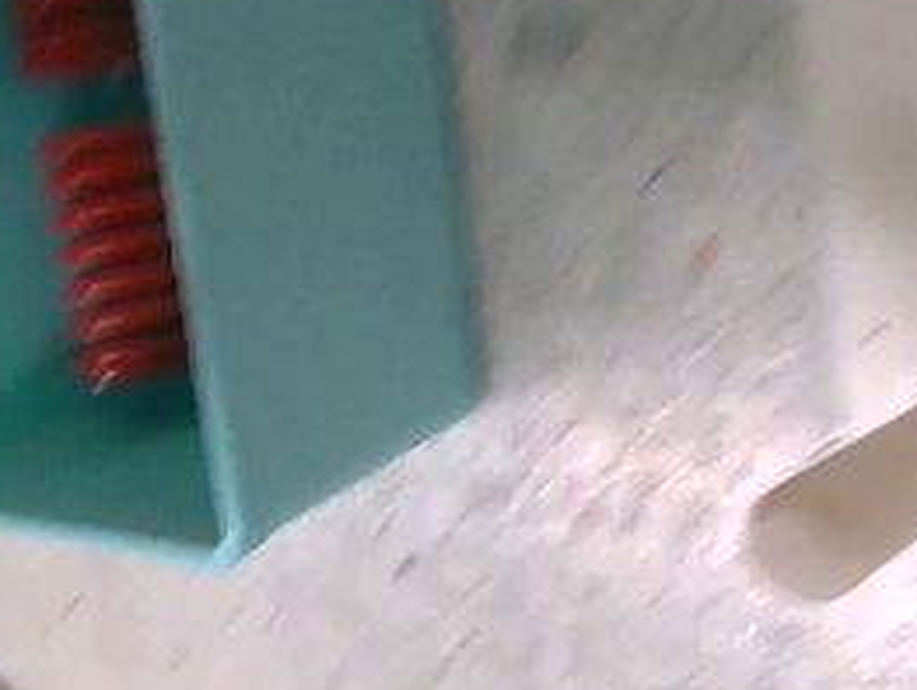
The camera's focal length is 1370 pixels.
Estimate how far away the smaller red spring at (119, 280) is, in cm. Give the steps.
Actual size ≈ 5.2 cm
Edge pixels: (95, 129), (135, 381)
Apparent size = √((135 - 95)² + (381 - 129)²) = 255 px
Distance from the camera = focal length × actual size / apparent size = 1370 × 5.2 / 255 = 27.9 cm
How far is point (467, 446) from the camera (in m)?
0.27
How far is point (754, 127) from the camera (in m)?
0.21
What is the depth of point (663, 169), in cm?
22.3
